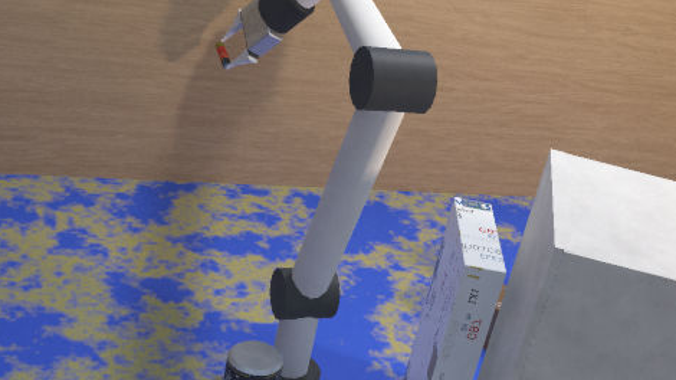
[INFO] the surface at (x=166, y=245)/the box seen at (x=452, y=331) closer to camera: The box seen at (x=452, y=331).
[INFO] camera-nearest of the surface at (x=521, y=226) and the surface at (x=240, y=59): The surface at (x=240, y=59).
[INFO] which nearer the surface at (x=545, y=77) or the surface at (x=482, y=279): The surface at (x=482, y=279).
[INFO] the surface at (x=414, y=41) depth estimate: 1.81 m.
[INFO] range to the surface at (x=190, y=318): 1.45 m.
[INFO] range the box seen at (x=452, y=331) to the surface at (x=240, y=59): 0.65 m.
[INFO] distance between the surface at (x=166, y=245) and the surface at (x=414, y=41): 0.58 m.
